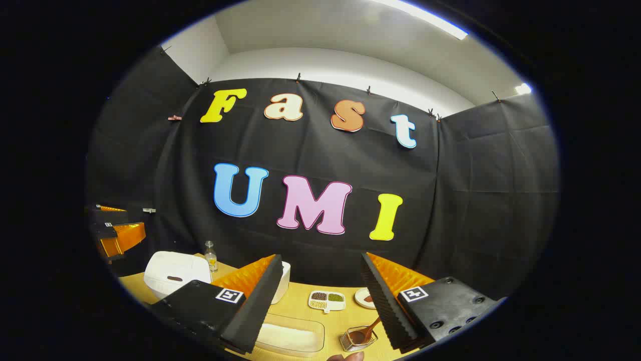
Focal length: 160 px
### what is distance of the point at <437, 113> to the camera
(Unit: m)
0.977

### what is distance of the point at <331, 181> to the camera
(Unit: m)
0.827

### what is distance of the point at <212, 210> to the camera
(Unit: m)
0.750

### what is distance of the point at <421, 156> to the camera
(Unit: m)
0.892

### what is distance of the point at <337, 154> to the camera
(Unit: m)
0.844

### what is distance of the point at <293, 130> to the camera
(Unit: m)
0.844

